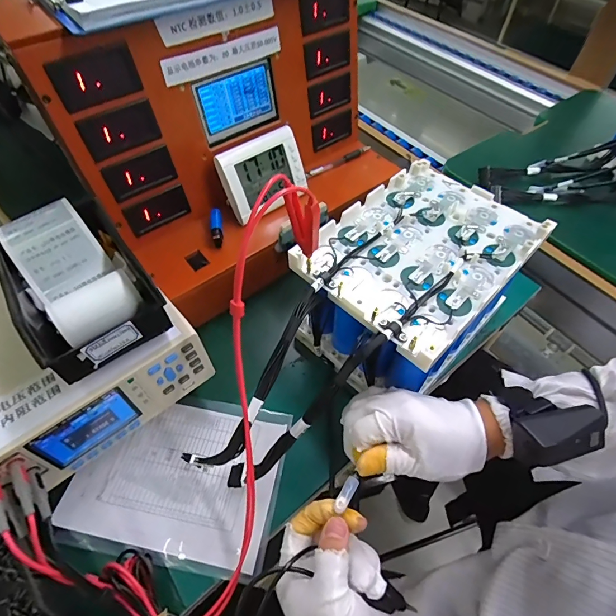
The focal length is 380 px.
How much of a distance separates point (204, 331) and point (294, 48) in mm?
370

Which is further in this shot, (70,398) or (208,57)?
(208,57)

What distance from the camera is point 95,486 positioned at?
0.40 m

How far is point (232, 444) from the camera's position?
34.6 cm

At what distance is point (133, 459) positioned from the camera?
419mm

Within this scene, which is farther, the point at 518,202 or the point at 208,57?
the point at 518,202

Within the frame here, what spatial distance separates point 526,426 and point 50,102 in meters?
0.50

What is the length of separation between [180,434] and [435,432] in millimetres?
285

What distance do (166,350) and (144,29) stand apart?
12.25 inches

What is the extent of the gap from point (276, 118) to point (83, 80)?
23.1 centimetres

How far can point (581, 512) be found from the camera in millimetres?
359

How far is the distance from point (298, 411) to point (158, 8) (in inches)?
16.76

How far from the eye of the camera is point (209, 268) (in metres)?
0.48

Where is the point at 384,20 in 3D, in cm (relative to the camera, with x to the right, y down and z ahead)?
(22.7, -85.3, 112.3)

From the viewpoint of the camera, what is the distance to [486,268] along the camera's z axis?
385mm

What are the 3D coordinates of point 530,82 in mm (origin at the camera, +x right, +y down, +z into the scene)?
(544, -551, 924)

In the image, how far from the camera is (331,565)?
266mm

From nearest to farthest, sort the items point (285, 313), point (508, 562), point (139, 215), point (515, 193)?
1. point (508, 562)
2. point (139, 215)
3. point (285, 313)
4. point (515, 193)

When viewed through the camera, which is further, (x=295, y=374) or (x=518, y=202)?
(x=518, y=202)

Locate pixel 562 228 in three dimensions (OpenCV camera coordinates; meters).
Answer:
(0.430, -0.135, 0.639)

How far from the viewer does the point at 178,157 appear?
17.79 inches

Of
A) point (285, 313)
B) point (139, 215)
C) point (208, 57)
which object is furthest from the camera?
point (285, 313)

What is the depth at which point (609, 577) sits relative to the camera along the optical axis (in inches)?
10.29
